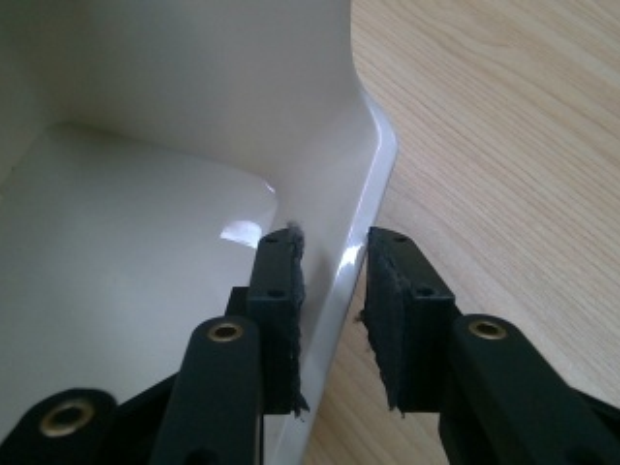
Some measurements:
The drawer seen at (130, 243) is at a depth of 17.0 cm.
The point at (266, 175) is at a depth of 17.6 cm.
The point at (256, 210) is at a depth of 17.3 cm.
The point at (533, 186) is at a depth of 17.4 cm.
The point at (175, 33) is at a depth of 13.4 cm.
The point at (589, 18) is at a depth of 21.1 cm.
